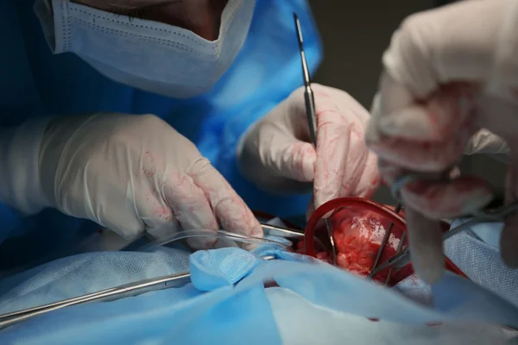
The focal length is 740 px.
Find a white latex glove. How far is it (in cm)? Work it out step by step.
Position in the image: (298, 156)
Edge pixels: (239, 146), (374, 154)
Size in pixels = sqrt((374 - 239)^2 + (154 - 146)^2) = 135 px
Actual size ≈ 10.0 cm
Distance from the camera = focal length * actual size / size in pixels = 740 * 10.0 / 135 = 54.8 cm
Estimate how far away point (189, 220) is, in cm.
50.6
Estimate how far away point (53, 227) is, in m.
0.581
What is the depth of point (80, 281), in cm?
46.6
